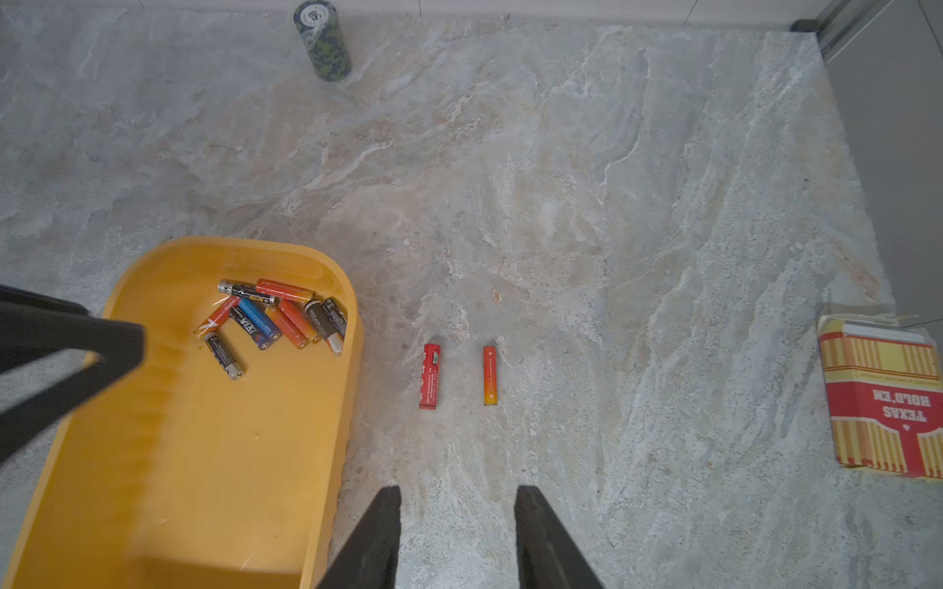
which way to nudge the arm for the small can-like cylinder located at [214, 342], left or right
Reply in plain English.
To line up with the small can-like cylinder located at [214, 342], the gripper must shift left.
lateral offset of the red battery located at [430, 364] from the gripper fingers? Round it. Reply in plain English.
The arm's lateral step to align the jaws with the red battery located at [430, 364] is 2 cm left.
Compute the distance along the gripper's forward axis from the finger tips to the orange battery located at [270, 287]. Round it. Reply in plain English.
Moving straight along its axis, the tool tip reaches the level of the orange battery located at [270, 287] after 19 cm.
